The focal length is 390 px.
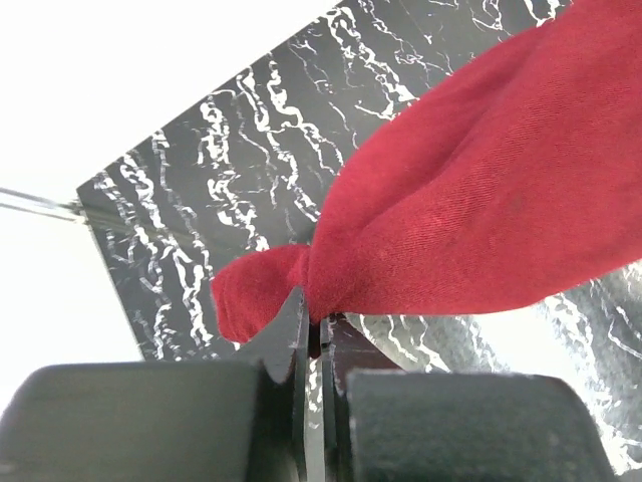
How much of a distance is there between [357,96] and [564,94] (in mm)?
447

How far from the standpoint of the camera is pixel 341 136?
1.807 ft

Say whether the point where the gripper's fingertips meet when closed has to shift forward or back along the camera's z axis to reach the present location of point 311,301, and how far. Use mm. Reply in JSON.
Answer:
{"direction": "back", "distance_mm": 25}

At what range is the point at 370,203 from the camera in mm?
144

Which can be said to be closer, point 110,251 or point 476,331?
point 476,331

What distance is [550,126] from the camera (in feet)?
0.441

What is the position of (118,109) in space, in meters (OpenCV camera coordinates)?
(-0.290, -0.192, 0.552)

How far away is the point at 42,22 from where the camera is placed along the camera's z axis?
0.398m

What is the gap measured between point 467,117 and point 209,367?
0.146 metres

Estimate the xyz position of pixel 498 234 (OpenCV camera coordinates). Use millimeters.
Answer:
(62, -4, 138)

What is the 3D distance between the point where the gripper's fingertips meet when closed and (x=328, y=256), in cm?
2.3

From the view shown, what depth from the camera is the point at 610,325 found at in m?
0.445

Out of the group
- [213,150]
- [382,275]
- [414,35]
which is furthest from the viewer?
[213,150]

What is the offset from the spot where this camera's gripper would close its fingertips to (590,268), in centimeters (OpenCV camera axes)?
(11.0, -1.0, 0.7)

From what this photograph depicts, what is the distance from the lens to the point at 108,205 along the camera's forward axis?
0.630 metres

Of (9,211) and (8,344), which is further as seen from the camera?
(9,211)

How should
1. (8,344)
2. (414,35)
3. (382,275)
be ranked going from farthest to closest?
(414,35), (8,344), (382,275)

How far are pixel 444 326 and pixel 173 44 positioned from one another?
500 millimetres

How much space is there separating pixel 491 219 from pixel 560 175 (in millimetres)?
33

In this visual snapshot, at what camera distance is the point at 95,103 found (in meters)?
0.521

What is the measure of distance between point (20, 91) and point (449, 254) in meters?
0.541

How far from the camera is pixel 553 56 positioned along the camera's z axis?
0.141 metres

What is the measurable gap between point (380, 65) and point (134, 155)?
0.409 m

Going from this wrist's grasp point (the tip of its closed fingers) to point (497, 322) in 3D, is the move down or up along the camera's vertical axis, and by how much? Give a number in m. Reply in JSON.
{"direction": "down", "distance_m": 0.076}

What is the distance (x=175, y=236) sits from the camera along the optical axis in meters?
0.594

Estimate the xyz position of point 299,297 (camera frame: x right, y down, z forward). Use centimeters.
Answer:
(-0.8, 1.7, 12.9)

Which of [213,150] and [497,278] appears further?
[213,150]
